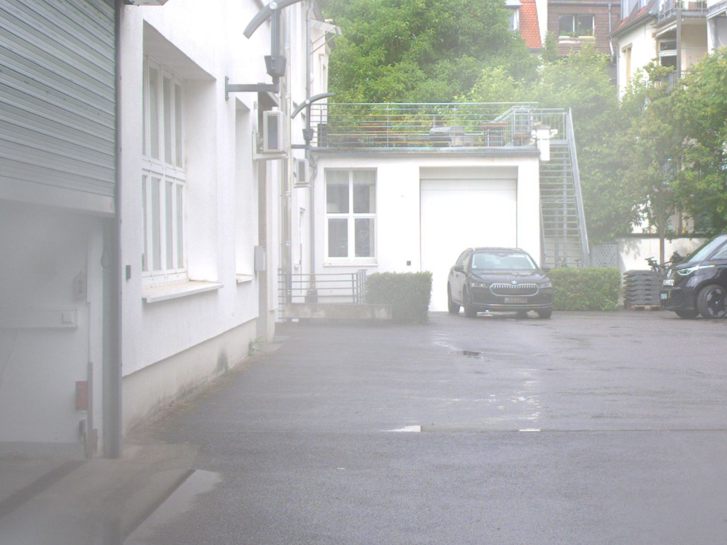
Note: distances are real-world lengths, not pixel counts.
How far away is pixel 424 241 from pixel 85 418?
2968 centimetres

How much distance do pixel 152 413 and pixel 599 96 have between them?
133 feet

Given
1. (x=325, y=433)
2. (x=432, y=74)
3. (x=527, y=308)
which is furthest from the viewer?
(x=432, y=74)

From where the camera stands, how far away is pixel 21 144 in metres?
8.60

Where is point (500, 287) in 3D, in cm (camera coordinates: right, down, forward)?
(282, 32, 3400)

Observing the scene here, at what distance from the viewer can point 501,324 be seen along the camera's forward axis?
30.5m

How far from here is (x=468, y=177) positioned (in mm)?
41477

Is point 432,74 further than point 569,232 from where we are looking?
Yes

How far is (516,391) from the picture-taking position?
54.5 ft

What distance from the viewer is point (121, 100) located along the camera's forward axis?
1136 cm

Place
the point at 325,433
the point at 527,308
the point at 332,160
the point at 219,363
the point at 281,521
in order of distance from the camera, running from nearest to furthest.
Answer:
the point at 281,521
the point at 325,433
the point at 219,363
the point at 527,308
the point at 332,160

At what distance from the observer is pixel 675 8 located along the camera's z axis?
68.4m

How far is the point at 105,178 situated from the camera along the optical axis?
424 inches

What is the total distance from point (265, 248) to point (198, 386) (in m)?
5.96

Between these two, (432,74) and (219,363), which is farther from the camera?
(432,74)

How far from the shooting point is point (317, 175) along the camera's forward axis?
35.3 m

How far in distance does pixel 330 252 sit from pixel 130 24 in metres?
29.4

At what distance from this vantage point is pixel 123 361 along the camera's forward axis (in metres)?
11.6

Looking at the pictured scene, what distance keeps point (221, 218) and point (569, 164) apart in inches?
1248

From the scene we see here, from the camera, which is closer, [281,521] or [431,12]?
[281,521]

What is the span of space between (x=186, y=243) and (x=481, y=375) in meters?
4.07

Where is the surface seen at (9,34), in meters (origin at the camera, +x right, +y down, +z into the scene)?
(-1.76, -1.18, 8.26)

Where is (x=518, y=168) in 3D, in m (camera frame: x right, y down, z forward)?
(3.90, -2.59, 41.40)
